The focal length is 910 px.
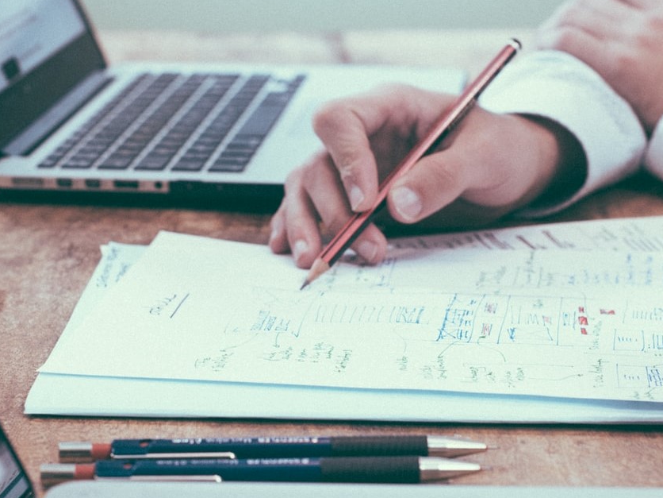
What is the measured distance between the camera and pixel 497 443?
425 mm

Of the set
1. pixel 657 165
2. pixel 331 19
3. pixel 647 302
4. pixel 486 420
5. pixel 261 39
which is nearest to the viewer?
pixel 486 420

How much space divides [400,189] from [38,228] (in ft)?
0.93

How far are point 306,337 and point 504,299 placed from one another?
0.40 ft

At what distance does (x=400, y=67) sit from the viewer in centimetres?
106

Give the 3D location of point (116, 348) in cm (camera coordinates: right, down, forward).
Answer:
(-12, 5, 50)

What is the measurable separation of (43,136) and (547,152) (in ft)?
1.40

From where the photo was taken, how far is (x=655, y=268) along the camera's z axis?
57 centimetres

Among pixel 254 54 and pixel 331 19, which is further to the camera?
pixel 331 19

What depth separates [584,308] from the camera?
1.72ft

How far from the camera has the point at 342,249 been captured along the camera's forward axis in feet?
1.91

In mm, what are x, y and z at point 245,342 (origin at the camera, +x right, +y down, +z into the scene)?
(-47, 51, 496)

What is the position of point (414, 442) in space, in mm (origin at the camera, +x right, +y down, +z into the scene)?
(36, 85, 402)

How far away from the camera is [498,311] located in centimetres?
52

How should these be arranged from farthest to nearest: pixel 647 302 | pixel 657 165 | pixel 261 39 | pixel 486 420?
pixel 261 39, pixel 657 165, pixel 647 302, pixel 486 420

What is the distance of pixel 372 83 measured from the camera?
38.7 inches

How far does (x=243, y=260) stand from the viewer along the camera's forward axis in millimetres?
607

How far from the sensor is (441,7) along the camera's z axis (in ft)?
6.23

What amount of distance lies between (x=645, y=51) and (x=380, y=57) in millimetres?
387

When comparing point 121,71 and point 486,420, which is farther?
point 121,71

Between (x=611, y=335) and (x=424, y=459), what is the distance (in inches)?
6.2

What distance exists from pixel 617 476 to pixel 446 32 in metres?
0.93

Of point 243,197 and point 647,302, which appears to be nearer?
point 647,302
